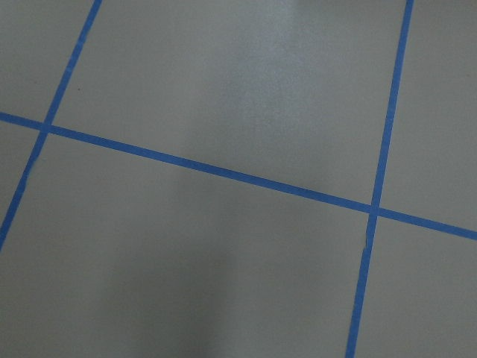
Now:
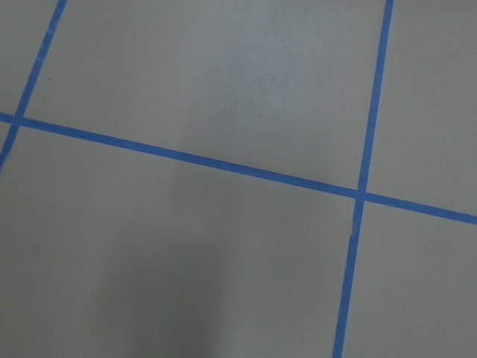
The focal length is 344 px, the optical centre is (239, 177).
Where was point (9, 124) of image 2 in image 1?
[38, 131]
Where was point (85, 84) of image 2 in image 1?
[111, 95]
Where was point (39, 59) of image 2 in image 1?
[68, 69]
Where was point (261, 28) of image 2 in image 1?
[282, 46]
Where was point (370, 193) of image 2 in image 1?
[384, 209]
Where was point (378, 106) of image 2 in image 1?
[392, 124]
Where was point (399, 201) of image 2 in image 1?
[411, 217]
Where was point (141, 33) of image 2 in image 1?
[167, 48]
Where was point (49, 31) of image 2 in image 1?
[78, 43]
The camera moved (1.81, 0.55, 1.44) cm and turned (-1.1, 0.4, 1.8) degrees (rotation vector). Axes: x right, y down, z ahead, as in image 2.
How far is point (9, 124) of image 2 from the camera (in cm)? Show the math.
In image 1: (38, 131)
Lens distortion: small
Corrected for the turn = (38, 131) rotated by (1.1, -0.4, -1.8) degrees = (33, 130)
Shift in x = 33 − 9 = 24 px
Pixels from centre = 33 − 239 = -206 px
Depth = (focal length × move right − pixels from centre × move ahead) ÷ shift = (344 × 1.81 − (-206) × 1.44) ÷ 24 = (622.64 − (-296.64)) ÷ 24 = 919.28 ÷ 24 = 38.3 cm
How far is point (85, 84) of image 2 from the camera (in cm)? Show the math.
In image 1: (111, 95)
Lens distortion: small
Corrected for the turn = (111, 95) rotated by (1.1, -0.4, -1.8) degrees = (105, 92)
Shift in x = 105 − 85 = 20 px
Pixels from centre = 105 − 239 = -134 px
Depth = (focal length × move right − pixels from centre × move ahead) ÷ shift = (344 × 1.81 − (-134) × 1.44) ÷ 20 = (622.64 − (-192.96)) ÷ 20 = 815.6 ÷ 20 = 40.8 cm
